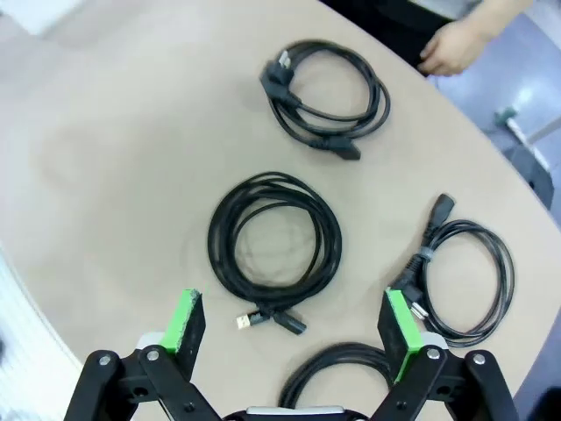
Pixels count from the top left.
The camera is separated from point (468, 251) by 0.357 m.
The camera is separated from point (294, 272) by 0.341 m.
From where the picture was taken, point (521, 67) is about 1.592 m away.
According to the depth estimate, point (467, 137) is 0.390 m from the camera.
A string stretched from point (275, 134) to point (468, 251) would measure 0.283 m.
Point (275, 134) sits 0.370 m from the camera.
